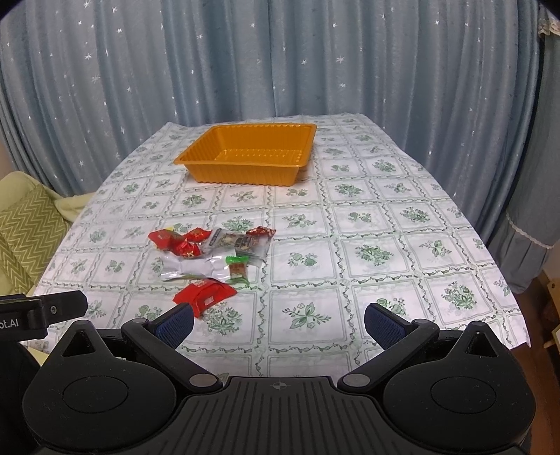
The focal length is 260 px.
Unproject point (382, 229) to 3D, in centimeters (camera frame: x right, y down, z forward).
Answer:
(16.2, -2.0, 39.1)

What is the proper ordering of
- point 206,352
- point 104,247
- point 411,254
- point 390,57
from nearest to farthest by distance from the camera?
point 206,352 → point 411,254 → point 104,247 → point 390,57

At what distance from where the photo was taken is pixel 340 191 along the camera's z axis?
0.480m

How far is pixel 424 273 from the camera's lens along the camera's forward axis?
12.39 inches

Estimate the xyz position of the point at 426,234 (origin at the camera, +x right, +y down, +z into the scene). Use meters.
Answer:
(0.233, -0.012, 0.369)

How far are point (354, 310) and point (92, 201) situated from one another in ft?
2.140

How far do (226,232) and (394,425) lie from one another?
35.2cm

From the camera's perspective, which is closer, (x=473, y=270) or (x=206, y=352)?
(x=206, y=352)

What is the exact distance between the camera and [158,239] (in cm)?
35.1

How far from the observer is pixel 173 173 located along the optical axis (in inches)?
23.45

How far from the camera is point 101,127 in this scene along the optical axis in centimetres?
86.1

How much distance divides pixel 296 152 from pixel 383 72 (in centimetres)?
62.2

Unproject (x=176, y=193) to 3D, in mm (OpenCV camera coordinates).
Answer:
(-221, -104, 529)

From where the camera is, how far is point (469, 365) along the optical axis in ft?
0.172

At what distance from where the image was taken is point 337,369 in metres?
0.238

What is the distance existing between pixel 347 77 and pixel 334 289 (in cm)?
83.1

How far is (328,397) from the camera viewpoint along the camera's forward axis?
0.168ft

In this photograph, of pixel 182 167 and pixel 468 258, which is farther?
pixel 182 167

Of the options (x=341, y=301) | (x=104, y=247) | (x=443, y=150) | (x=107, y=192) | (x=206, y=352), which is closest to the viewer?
(x=206, y=352)

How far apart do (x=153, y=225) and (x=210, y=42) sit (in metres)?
0.766

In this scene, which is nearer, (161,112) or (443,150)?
(161,112)

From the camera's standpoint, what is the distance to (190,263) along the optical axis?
1.116 ft

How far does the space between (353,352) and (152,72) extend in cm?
108.4
